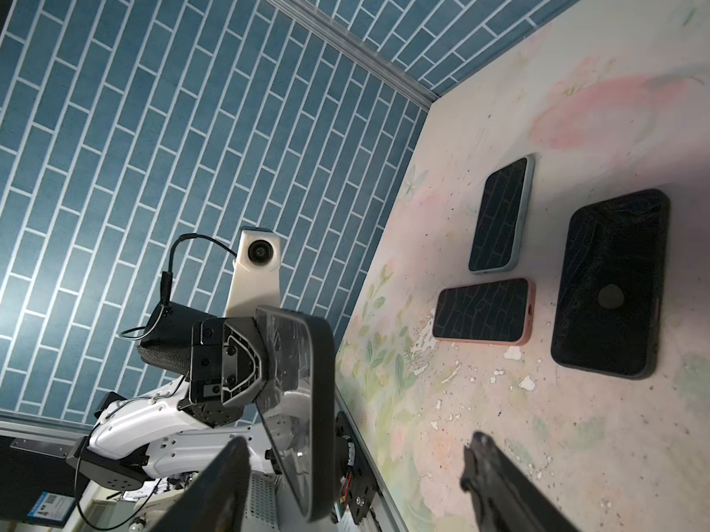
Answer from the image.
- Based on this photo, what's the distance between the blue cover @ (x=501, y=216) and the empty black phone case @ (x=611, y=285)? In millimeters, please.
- 164 mm
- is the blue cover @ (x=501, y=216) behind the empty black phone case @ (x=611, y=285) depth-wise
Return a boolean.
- True
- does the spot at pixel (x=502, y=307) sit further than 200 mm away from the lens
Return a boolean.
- True
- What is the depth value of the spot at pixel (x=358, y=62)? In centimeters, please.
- 76.8 cm
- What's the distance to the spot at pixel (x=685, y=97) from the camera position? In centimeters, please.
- 27.1 cm
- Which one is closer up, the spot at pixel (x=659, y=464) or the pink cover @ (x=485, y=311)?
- The spot at pixel (x=659, y=464)
